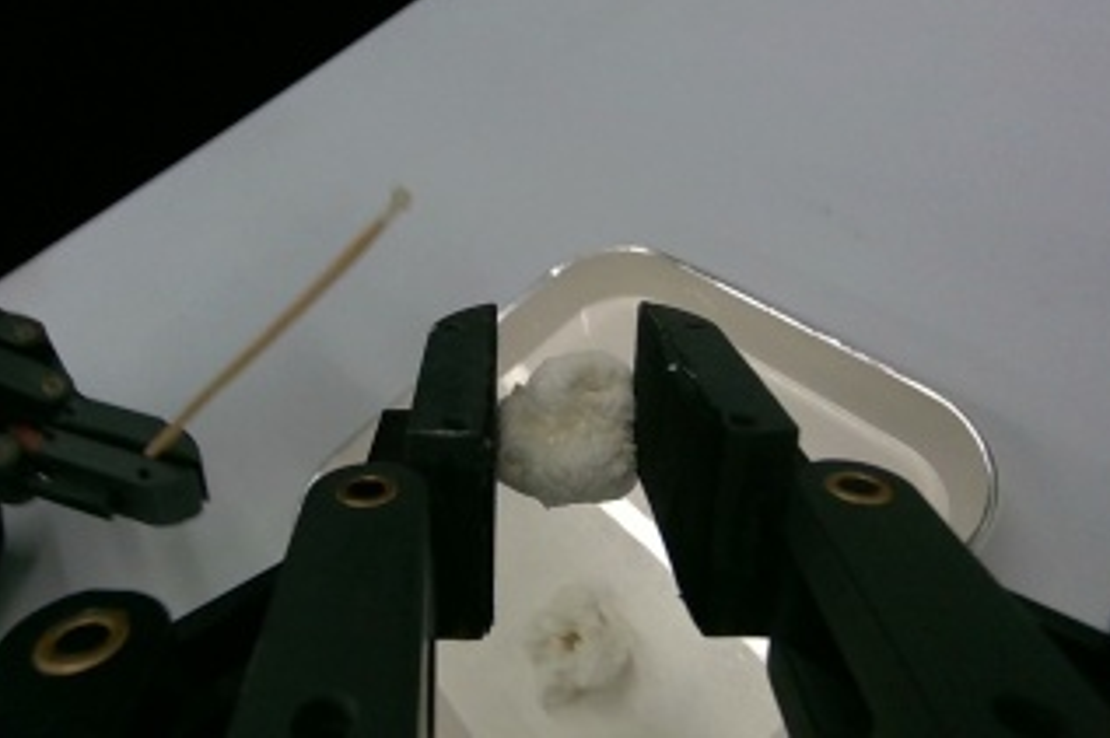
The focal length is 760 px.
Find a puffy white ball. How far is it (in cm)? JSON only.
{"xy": [569, 466], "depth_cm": 8.6}
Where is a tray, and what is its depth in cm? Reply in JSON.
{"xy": [873, 417], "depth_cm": 19.9}
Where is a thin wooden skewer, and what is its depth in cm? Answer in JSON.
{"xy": [365, 236], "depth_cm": 34.1}
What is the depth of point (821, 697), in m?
0.061
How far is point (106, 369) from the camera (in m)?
0.369
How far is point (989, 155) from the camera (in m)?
0.252
